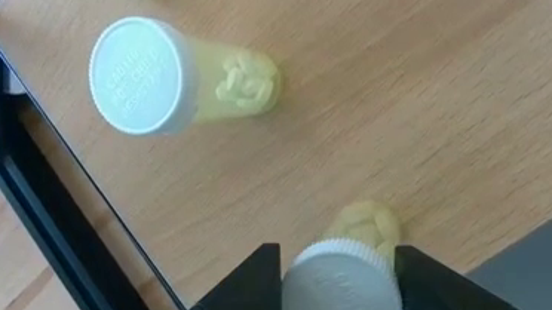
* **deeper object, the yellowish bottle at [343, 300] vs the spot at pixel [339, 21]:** spot at pixel [339, 21]
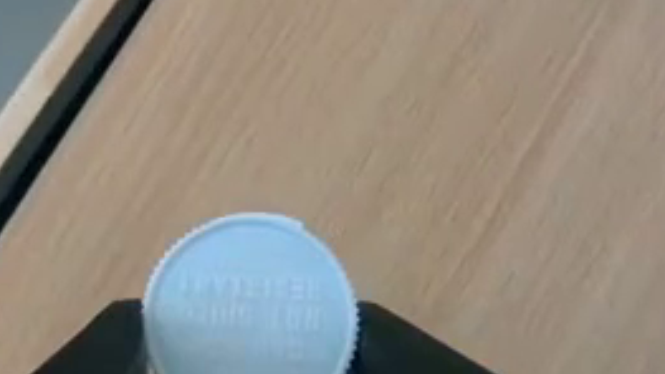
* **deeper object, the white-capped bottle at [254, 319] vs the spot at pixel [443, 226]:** spot at pixel [443, 226]
